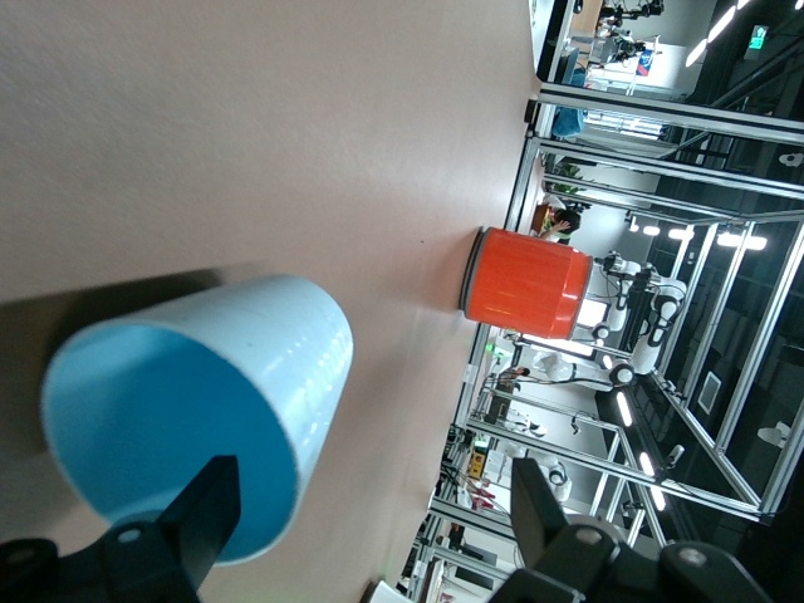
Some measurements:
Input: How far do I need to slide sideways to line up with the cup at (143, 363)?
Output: 7.9 cm left, more or less.
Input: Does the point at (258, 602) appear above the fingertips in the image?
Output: No.
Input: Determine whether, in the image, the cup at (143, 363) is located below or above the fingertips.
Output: The cup at (143, 363) appears above the fingertips in the image.
